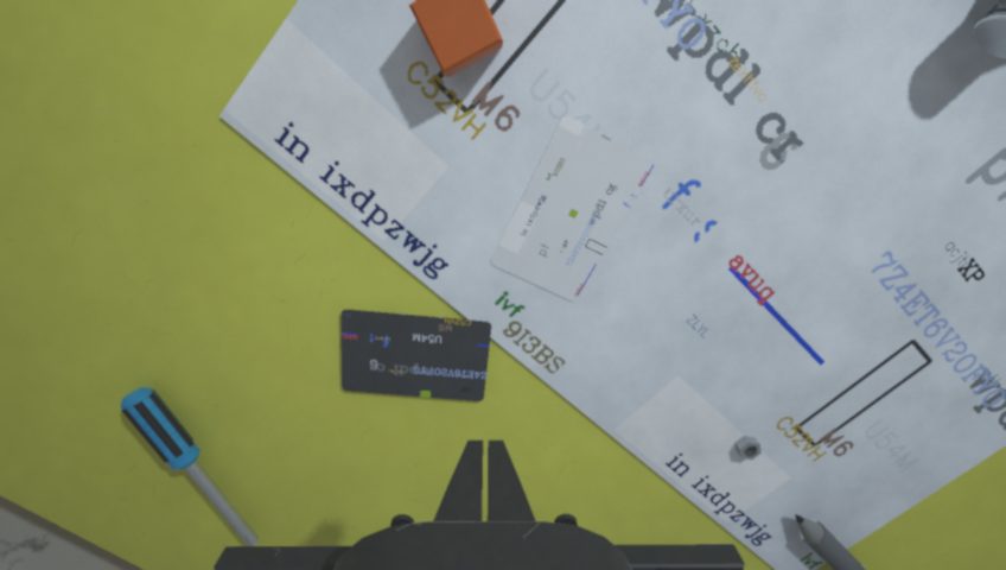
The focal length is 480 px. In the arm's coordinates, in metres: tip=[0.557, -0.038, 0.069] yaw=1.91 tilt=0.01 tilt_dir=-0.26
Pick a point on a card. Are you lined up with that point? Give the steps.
Card: at (414, 355)
Spot straight below the gripper: (488, 298)
Offset right in the image ≈ -0.043 m
Offset up in the image ≈ -0.037 m
Image right, in the arm's axes = (cos(yaw), sin(yaw)) = (cos(1.91), sin(1.91)) = (-0.333, 0.943)
Image up, in the arm's axes = (-sin(yaw), cos(yaw)) = (-0.943, -0.333)
Move = offset right × image right + offset up × image up = -0.043 × (-0.333, 0.943) + (-0.037) × (-0.943, -0.333) = (0.049, -0.028) m
Goal = tip + move = (0.557, -0.038) + (0.049, -0.028) = (0.606, -0.066) m
Length of the move = √(0.049² + (-0.028)²) = 0.056 m
Lined up (within 0.02 m)? 0.056 ≥ 0.02, so no
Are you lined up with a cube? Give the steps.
Cube: at (457, 31)
Spot straight below the gripper: (488, 298)
Offset right in the image ≈ -0.013 m
Offset up in the image ≈ 0.131 m
Image right, in the arm's axes = (cos(yaw), sin(yaw)) = (cos(1.91), sin(1.91)) = (-0.333, 0.943)
Image up, in the arm's axes = (-sin(yaw), cos(yaw)) = (-0.943, -0.333)
Move = offset right × image right + offset up × image up = -0.013 × (-0.333, 0.943) + 0.131 × (-0.943, -0.333) = (-0.119, -0.056) m
Goal = tip + move = (0.557, -0.038) + (-0.119, -0.056) = (0.438, -0.094) m
Length of the move = √((-0.119)² + (-0.056)²) = 0.132 m
Lined up (within 0.02 m)? 0.132 ≥ 0.02, so no
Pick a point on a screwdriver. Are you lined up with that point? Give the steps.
Screwdriver: at (179, 450)
Spot straight below the gripper: (488, 298)
Offset right in the image ≈ -0.184 m
Offset up in the image ≈ -0.095 m
Image right, in the arm's axes = (cos(yaw), sin(yaw)) = (cos(1.91), sin(1.91)) = (-0.333, 0.943)
Image up, in the arm's axes = (-sin(yaw), cos(yaw)) = (-0.943, -0.333)
Move = offset right × image right + offset up × image up = -0.184 × (-0.333, 0.943) + (-0.095) × (-0.943, -0.333) = (0.151, -0.142) m
Goal = tip + move = (0.557, -0.038) + (0.151, -0.142) = (0.708, -0.180) m
Length of the move = √(0.151² + (-0.142)²) = 0.207 m
Lined up (within 0.02 m)? 0.207 ≥ 0.02, so no
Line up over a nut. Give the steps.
Nut: at (749, 451)
Spot straight below the gripper: (488, 298)
Offset right in the image ≈ 0.170 m
Offset up in the image ≈ -0.104 m
Image right, in the arm's axes = (cos(yaw), sin(yaw)) = (cos(1.91), sin(1.91)) = (-0.333, 0.943)
Image up, in the arm's axes = (-sin(yaw), cos(yaw)) = (-0.943, -0.333)
Move = offset right × image right + offset up × image up = 0.170 × (-0.333, 0.943) + (-0.104) × (-0.943, -0.333) = (0.041, 0.195) m
Goal = tip + move = (0.557, -0.038) + (0.041, 0.195) = (0.598, 0.157) m
Length of the move = √(0.041² + 0.195²) = 0.199 m
Lined up before the move (within 0.02 m)? 0.199 ≥ 0.02, so no
